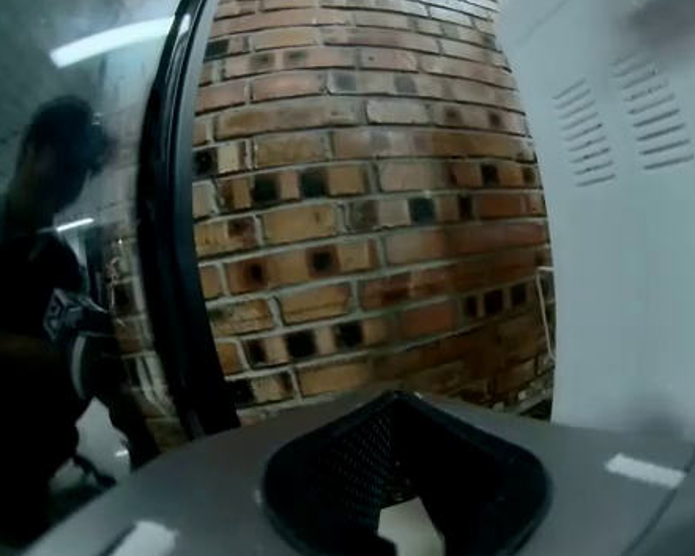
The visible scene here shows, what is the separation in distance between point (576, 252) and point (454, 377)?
0.293m

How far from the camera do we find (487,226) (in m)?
0.376

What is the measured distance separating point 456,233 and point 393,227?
0.373 ft

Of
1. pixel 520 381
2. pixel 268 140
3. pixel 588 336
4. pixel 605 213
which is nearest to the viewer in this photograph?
pixel 605 213

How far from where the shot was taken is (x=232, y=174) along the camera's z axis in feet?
1.100

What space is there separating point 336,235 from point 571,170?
0.320 m

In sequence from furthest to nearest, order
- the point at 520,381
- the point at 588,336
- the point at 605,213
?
the point at 520,381
the point at 588,336
the point at 605,213

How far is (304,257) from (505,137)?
0.452 m

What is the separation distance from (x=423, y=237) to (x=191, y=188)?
31.5 cm

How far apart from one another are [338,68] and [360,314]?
1.383 ft

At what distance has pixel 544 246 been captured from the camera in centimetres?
38.8

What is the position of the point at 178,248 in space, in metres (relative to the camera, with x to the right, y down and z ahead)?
(-0.140, -0.024, 0.181)

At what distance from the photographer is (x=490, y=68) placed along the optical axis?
35.5 cm

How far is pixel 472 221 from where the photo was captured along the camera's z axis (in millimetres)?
373

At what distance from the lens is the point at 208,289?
343mm

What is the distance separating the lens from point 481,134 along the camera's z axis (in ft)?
1.194

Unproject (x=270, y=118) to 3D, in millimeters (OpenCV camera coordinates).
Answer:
(-130, -248, 333)

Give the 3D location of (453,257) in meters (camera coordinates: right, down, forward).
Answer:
(0.177, -0.035, 0.373)

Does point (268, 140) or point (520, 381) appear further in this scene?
point (520, 381)

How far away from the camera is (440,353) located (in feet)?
1.240

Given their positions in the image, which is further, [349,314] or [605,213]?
[349,314]

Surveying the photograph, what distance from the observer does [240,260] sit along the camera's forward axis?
13.58 inches
